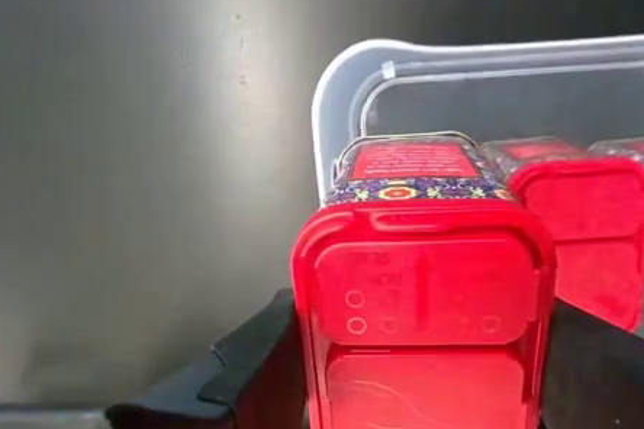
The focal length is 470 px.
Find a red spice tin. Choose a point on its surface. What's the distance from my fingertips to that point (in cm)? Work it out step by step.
Where the fingertips would meet: pixel (414, 316), depth ≈ 11.0 cm
Red spice tin: pixel (425, 322), depth ≈ 8.8 cm
Ahead = object depth - fingertip depth = 8.8 - 11.0 = -2.2 cm
Right of the fingertips ≈ 0.0 cm
Down from the fingertips ≈ -0.2 cm
Straight-line distance = sqrt(ahead^2 + right^2 + down^2) = sqrt((-2.2)^2 + 0.0^2 + (-0.2)^2) = 2.2 cm
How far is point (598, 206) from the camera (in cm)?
15.6
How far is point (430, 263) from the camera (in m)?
0.084
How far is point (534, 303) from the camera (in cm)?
8.6
